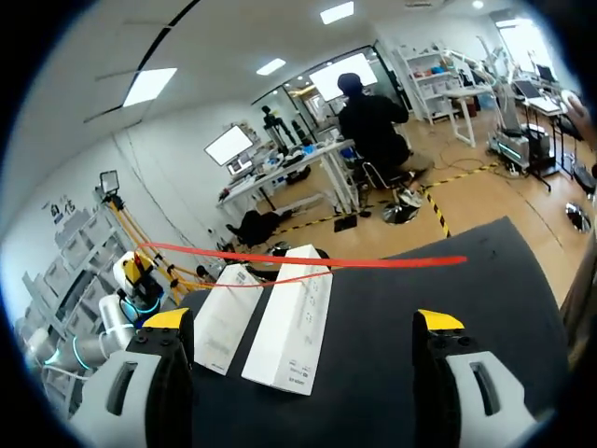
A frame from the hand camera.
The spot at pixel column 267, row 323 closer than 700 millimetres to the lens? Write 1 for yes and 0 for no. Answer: 1
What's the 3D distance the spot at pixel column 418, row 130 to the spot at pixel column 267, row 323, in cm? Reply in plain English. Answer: The segment joining the spot at pixel column 418, row 130 and the spot at pixel column 267, row 323 has a length of 411.4 centimetres.
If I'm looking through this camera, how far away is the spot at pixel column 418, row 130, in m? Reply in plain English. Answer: In camera coordinates, the spot at pixel column 418, row 130 has a depth of 3.007 metres.
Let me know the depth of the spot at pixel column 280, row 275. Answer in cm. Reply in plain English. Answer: The spot at pixel column 280, row 275 appears at a camera distance of 36.9 centimetres.
